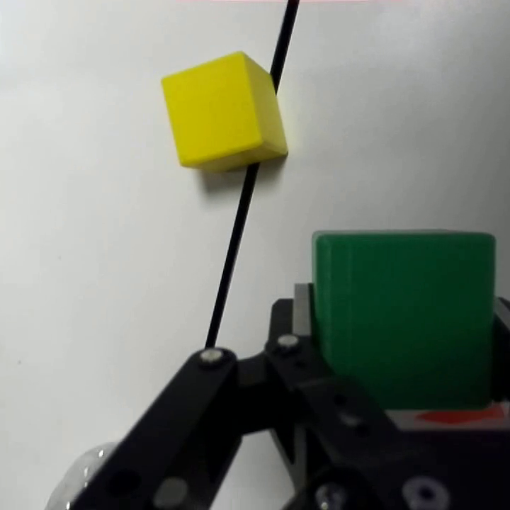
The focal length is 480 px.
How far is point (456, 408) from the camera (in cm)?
13.8
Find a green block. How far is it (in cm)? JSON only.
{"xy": [402, 282], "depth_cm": 13.5}
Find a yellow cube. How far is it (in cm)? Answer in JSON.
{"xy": [219, 94], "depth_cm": 25.1}
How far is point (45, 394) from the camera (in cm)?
36.1
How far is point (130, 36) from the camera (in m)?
0.312
